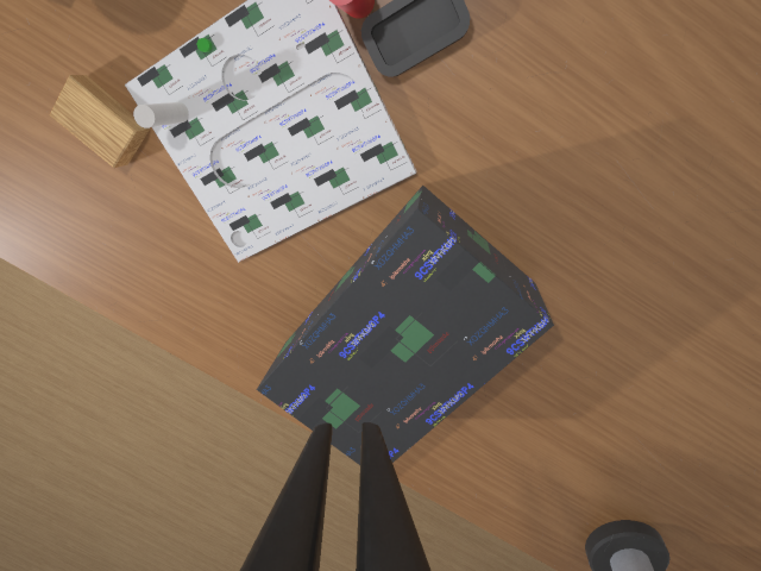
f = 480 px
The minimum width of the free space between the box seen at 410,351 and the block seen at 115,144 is 23.1 centimeters.
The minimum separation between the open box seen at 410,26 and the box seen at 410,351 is 9.6 centimeters.
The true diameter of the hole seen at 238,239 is 1.7 centimeters.
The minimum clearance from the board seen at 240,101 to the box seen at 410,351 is 1.4 centimeters.
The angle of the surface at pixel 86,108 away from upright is 90 deg.
